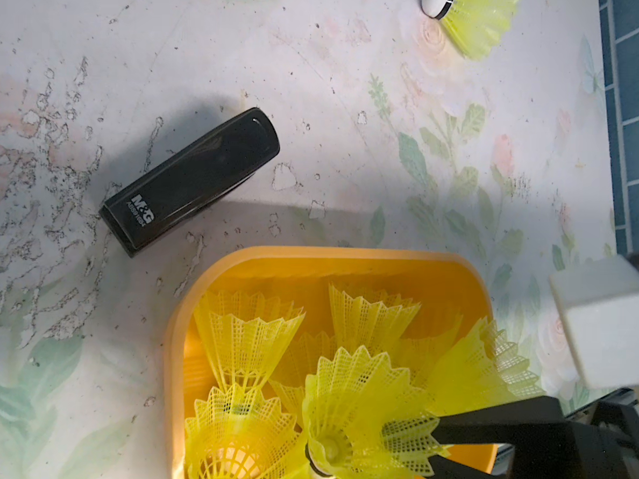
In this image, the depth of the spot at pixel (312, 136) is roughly 0.291 meters.
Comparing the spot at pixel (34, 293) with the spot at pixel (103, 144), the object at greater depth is the spot at pixel (103, 144).
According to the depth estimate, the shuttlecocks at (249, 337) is 0.176 meters from the camera.
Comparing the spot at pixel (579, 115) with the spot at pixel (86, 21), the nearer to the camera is the spot at pixel (86, 21).
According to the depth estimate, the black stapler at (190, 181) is 0.187 meters from the camera.
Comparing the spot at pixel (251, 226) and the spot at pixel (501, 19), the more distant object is the spot at pixel (501, 19).
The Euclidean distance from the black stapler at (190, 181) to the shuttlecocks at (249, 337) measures 0.082 meters.
